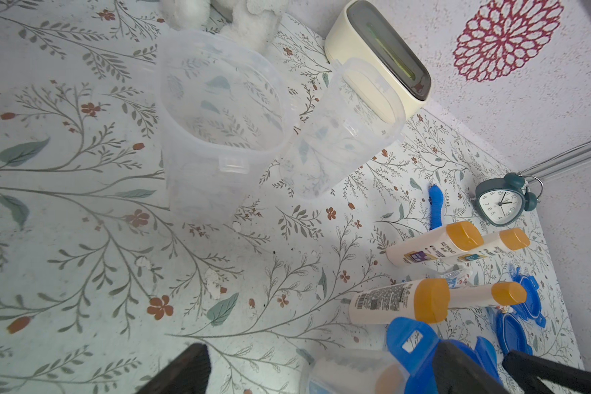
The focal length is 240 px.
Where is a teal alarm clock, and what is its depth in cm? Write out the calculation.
Pixel: (501, 199)
Opposite edges: (498, 177), (520, 213)
Size in the image = sqrt((520 - 498)^2 + (213 - 177)^2) = 42 px
Physical size: about 8.3 cm
Depth = focal length * physical size / size in the image = 240 * 8.3 / 42 = 47.4 cm
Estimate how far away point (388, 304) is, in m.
0.245
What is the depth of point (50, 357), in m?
0.165
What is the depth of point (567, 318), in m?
0.605
